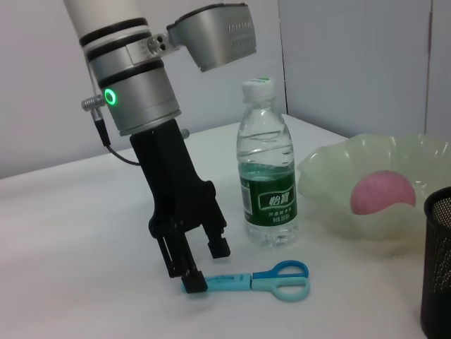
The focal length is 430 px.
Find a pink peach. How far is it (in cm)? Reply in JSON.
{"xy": [380, 193], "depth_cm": 44.7}
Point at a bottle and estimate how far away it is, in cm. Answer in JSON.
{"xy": [268, 183], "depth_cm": 43.6}
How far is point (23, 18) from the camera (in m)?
0.731
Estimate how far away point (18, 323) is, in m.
0.404
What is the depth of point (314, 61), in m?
0.833
